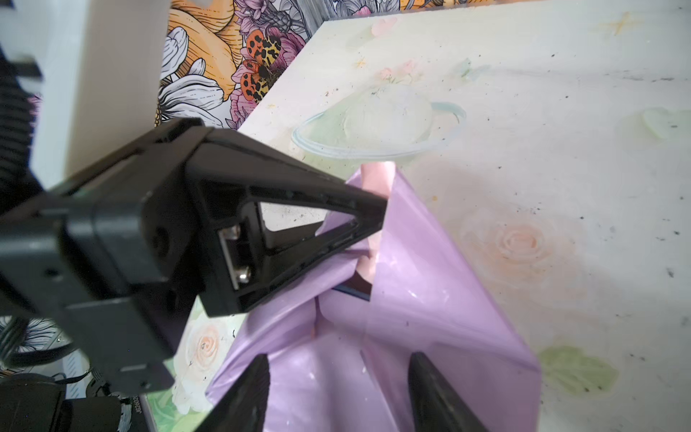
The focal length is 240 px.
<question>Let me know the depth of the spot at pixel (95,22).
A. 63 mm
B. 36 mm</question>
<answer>A.</answer>
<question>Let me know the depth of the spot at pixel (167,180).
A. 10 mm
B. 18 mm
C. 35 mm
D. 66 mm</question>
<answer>D.</answer>
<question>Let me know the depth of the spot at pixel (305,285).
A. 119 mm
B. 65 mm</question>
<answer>A.</answer>
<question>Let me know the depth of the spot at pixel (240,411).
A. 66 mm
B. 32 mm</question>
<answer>A.</answer>
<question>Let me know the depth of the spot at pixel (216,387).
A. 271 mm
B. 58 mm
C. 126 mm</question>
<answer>C.</answer>
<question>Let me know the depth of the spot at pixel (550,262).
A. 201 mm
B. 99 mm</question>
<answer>A.</answer>
